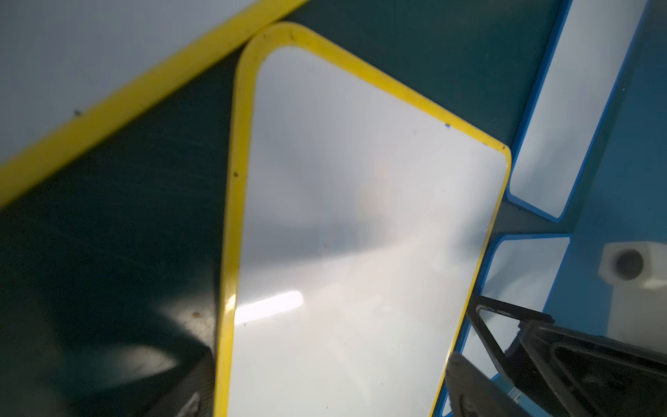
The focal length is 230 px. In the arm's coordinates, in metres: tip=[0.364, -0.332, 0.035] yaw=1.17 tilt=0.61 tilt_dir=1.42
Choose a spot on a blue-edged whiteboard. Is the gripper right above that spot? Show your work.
Blue-edged whiteboard: pixel (524, 259)
Where the gripper would land: (303, 318)
Error right in the picture ≈ 0.282 m
Error up in the picture ≈ -0.051 m (measured parallel to the ground, though from here the point appears above the landing spot)
Picture right, in the arm's axes = (cos(yaw), sin(yaw)) = (cos(1.17), sin(1.17)) = (0.390, 0.921)
Picture up, in the arm's axes = (-sin(yaw), cos(yaw)) = (-0.921, 0.390)
Move = error right × picture right + error up × picture up = 0.282 × (0.390, 0.921) + (-0.051) × (-0.921, 0.390) = (0.157, 0.240) m
Target = tip + move = (0.364, -0.332) + (0.157, 0.240) = (0.521, -0.092) m
Distance to move = √(0.157² + 0.240²) = 0.287 m
Lined up (within 0.02 m)? 0.287 ≥ 0.02, so no
